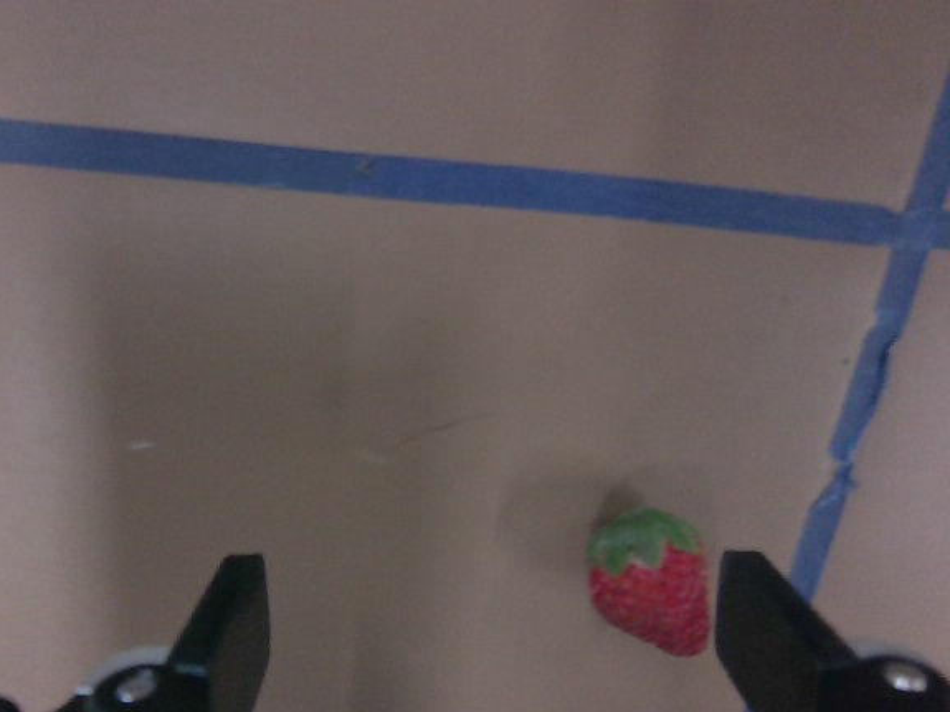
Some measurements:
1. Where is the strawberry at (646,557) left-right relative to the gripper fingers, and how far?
0.04 meters right
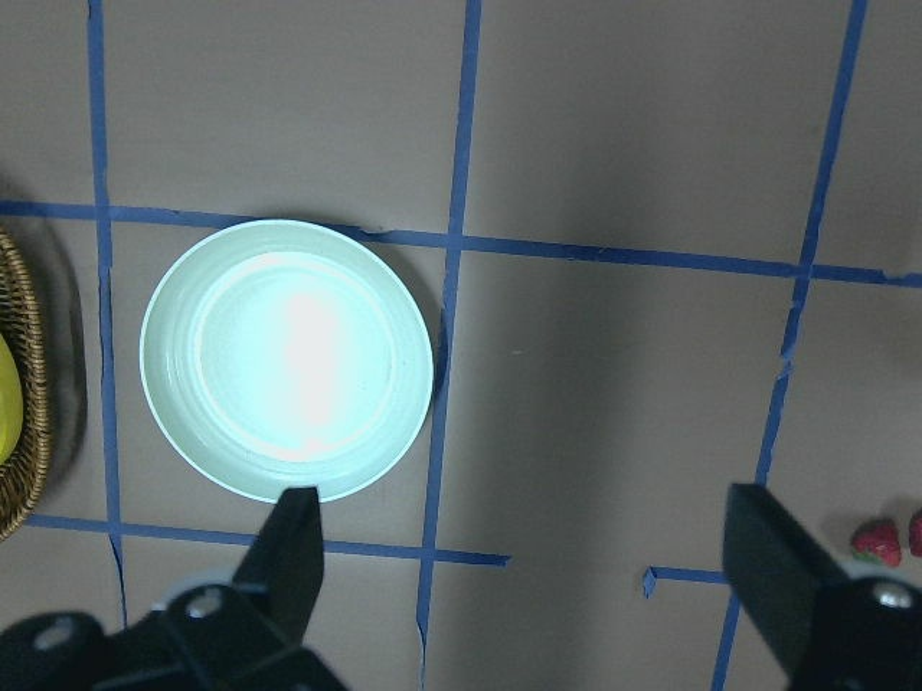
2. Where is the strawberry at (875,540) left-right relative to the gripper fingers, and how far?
0.27 meters right
